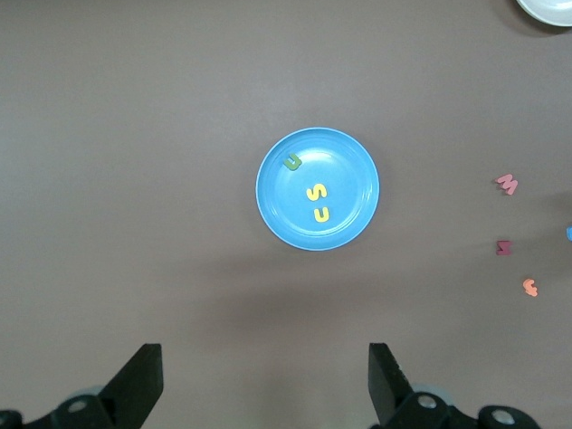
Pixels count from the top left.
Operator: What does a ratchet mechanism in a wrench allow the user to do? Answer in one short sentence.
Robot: It lets the user turn a fastener in one direction while swinging the handle back without removing the wrench.
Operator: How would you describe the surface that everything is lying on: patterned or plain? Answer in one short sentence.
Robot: The surface is plain and greyish, with soft shadows and a slight sheen.
Operator: Tell me the distance between the blue plate located at (358, 169) and the point at (294, 48). Reply in plain English.
Robot: Straight-line distance, the blue plate located at (358, 169) to the point at (294, 48): 0.218 m.
Operator: What distance separates the blue plate located at (358, 169) from the camera? Use a full sentence.
Robot: The z-distance from the camera to the blue plate located at (358, 169) is 0.570 m.
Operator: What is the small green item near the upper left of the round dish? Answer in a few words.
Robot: A letter-shaped piece, like a U
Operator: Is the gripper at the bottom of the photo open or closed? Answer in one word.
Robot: Open
Operator: How far from the camera would you say the point at (133, 26) is? Use a full sentence.
Robot: From where the picture was taken, the point at (133, 26) is about 0.553 m away.
